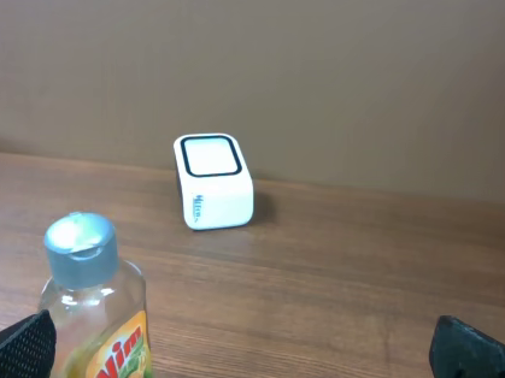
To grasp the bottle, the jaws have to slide left.
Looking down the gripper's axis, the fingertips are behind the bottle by 7.6 cm.
